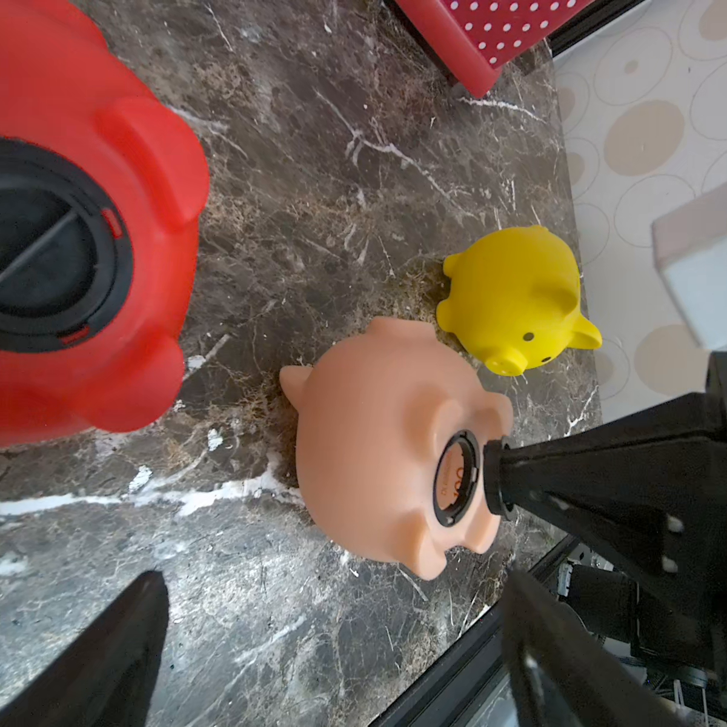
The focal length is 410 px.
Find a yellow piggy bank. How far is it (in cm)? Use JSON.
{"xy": [509, 311], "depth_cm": 31.2}
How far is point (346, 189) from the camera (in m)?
0.306
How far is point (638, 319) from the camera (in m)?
0.673
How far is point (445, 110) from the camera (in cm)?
42.0
